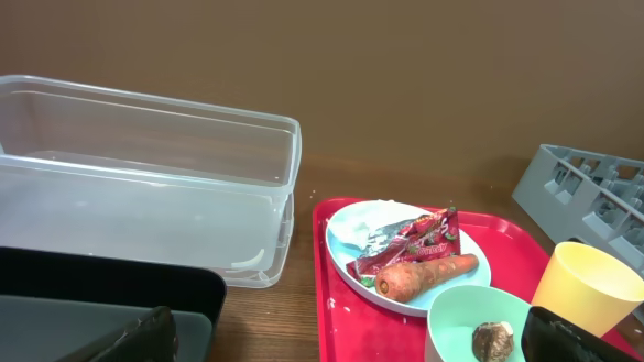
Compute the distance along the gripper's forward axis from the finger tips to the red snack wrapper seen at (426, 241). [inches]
9.8 inches

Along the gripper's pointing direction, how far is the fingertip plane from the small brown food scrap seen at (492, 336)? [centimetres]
14.1 centimetres

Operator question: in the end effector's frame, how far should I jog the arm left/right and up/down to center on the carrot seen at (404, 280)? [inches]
1.8 inches right; 5.2 inches down

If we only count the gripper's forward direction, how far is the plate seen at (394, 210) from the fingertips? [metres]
0.335 metres

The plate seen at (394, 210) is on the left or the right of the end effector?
right

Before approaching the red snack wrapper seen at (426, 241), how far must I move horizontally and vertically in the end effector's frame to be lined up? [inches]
3.0 inches right; 5.2 inches down

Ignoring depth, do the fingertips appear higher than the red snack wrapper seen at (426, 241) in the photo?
no

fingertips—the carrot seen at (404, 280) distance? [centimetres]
23.1 centimetres

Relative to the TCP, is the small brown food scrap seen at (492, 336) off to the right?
yes

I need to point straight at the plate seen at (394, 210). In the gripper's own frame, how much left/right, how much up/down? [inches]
2.1 inches right; 5.6 inches down

